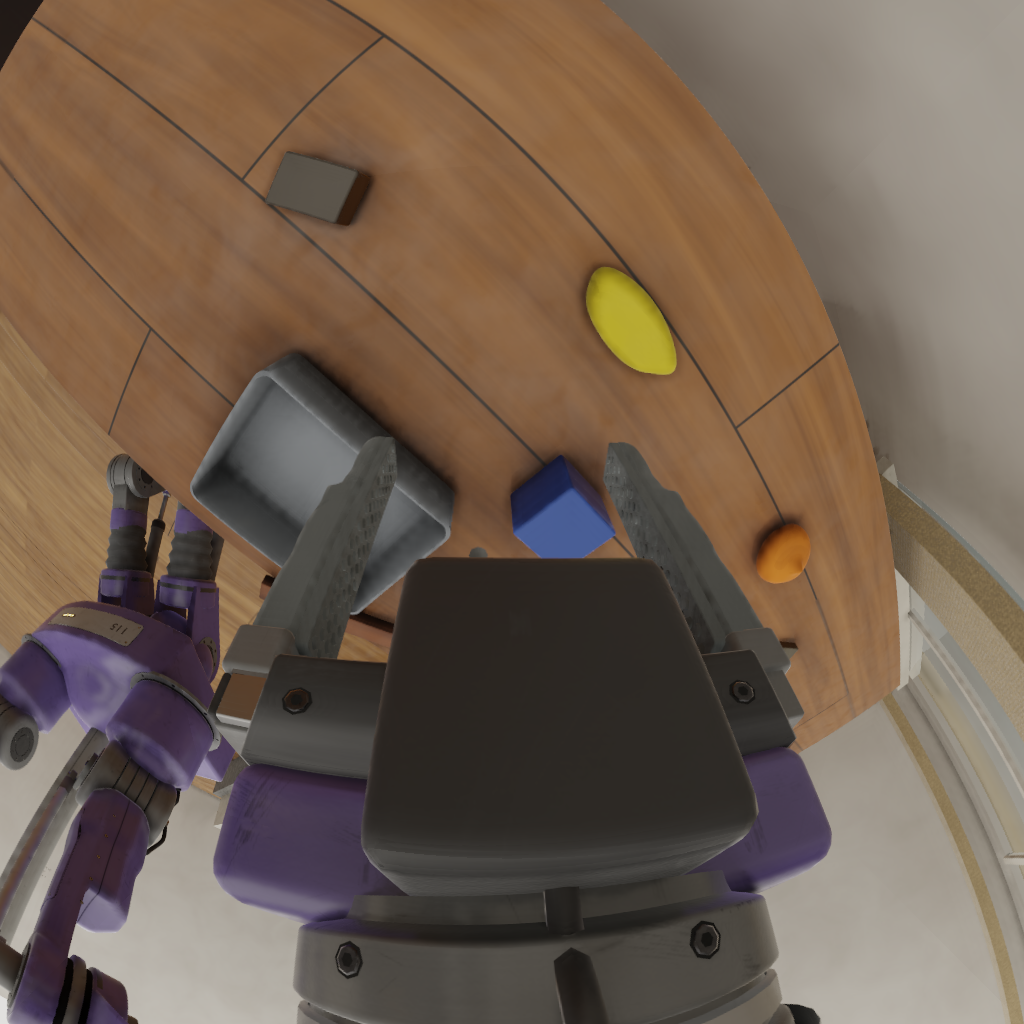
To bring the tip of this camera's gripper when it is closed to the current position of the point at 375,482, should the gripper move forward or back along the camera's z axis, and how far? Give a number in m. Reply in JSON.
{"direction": "back", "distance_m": 0.034}

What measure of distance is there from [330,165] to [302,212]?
3.1 cm

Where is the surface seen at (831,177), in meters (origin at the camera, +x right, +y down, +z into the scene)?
(0.449, -0.470, 0.374)

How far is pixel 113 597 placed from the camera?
24.82 inches

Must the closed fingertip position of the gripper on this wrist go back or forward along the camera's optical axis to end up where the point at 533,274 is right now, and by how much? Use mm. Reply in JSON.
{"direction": "forward", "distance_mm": 75}

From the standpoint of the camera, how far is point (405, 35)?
0.483ft

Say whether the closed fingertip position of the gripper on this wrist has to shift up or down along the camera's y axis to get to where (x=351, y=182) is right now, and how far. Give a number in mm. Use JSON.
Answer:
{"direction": "up", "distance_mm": 159}

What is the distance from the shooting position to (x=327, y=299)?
0.242 metres

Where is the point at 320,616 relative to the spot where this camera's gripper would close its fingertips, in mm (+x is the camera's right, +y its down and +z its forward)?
(-36, 42, -83)

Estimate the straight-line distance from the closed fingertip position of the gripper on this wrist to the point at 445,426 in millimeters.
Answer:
139

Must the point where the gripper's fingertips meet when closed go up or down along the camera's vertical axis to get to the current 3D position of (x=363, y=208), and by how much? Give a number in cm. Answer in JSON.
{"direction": "up", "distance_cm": 16.3}

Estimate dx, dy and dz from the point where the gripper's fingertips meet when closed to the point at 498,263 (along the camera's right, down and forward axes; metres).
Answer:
(-0.004, -0.130, 0.071)

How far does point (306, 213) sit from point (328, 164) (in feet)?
0.102

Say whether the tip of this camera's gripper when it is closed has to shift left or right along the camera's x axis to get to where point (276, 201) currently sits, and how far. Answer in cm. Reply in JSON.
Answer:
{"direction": "left", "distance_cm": 13.0}

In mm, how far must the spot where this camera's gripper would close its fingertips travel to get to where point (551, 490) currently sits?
120

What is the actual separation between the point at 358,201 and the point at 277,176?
0.173 feet

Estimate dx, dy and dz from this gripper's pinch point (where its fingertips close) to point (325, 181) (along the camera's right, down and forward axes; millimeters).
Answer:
(-99, -161, 12)

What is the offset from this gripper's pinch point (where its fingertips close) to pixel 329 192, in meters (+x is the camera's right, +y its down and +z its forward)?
(-0.096, -0.155, 0.016)

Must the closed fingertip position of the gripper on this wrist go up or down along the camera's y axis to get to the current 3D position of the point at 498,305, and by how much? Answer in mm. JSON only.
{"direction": "up", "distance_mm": 107}

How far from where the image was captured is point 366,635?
1.259 feet
